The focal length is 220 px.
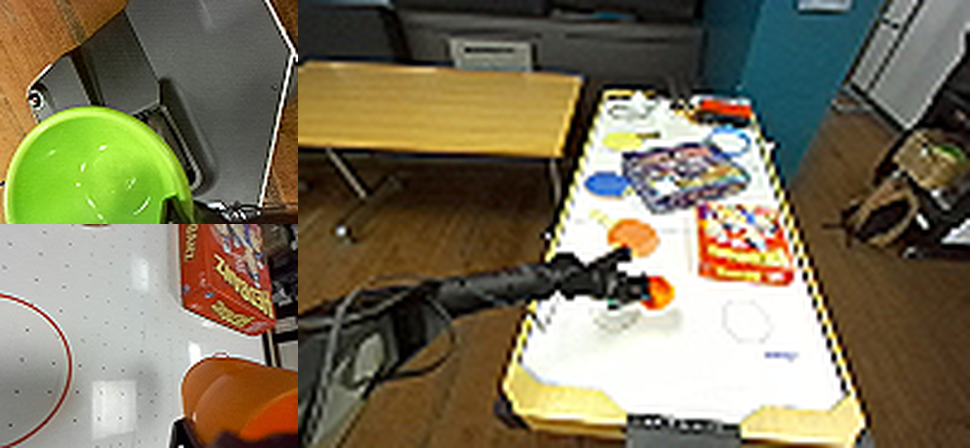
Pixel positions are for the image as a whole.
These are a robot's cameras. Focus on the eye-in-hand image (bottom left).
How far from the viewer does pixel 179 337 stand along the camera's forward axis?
1.108 ft

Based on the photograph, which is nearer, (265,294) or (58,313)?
(58,313)

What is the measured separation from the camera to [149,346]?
29.0 centimetres

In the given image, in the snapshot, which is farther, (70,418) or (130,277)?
(130,277)

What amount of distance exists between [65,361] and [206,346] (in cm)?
24.9

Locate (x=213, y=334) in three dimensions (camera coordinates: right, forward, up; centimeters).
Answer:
(12.1, 40.5, 0.2)

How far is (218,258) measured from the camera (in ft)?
1.165

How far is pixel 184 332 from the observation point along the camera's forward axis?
347mm

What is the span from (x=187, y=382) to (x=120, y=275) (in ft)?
0.583

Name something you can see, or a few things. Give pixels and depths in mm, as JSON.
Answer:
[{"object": "red box", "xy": [222, 275], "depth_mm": 352}]

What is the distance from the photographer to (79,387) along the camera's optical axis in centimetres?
21.5

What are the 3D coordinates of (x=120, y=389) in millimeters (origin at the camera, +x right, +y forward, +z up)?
(-32, 245, -61)

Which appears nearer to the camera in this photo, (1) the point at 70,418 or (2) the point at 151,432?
(1) the point at 70,418

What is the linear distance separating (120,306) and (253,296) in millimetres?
285

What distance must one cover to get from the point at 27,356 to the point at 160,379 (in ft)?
0.536

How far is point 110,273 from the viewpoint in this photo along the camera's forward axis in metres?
0.271

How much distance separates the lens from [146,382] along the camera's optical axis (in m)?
0.274

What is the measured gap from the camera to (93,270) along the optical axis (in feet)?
0.835
